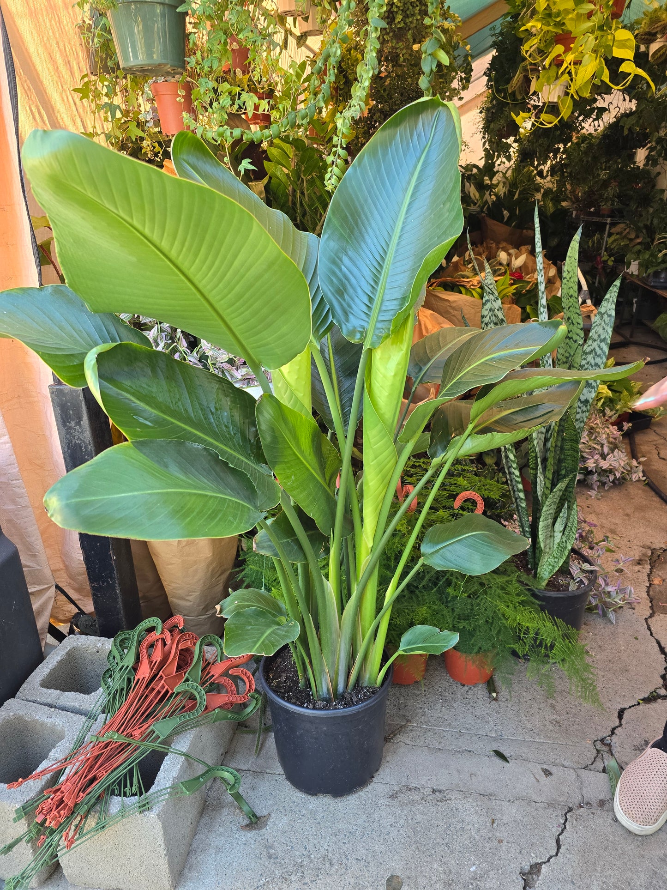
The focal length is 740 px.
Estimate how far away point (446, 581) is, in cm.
174.3
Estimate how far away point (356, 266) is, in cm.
114.5
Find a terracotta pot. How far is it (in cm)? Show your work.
Position in the image: (171, 105)
Edge pixels: (169, 80), (174, 134)
Size in the image = sqrt((174 - 169)**2 + (134 - 80)**2) = 54 px
Real size ~ 11.5 cm
Depth = focal length * real size / size in the image = 740 * 11.5 / 54 = 157.6 cm
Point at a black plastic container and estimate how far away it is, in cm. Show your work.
Position in the image: (328, 742)
Edge pixels: (273, 737), (383, 746)
Size in the image = sqrt((383 - 273)**2 + (746 - 737)**2) = 110 px
Real size ~ 21.7 cm
Depth = focal length * real size / size in the image = 740 * 21.7 / 110 = 146.0 cm
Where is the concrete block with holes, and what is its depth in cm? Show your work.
Position in the image: (69, 675)
Edge pixels: (36, 702), (110, 643)
Size in the image = sqrt((110 - 36)**2 + (702 - 643)**2) = 95 px
Real size ~ 20.8 cm
Depth = focal length * real size / size in the image = 740 * 20.8 / 95 = 162.0 cm
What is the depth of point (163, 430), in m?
1.079
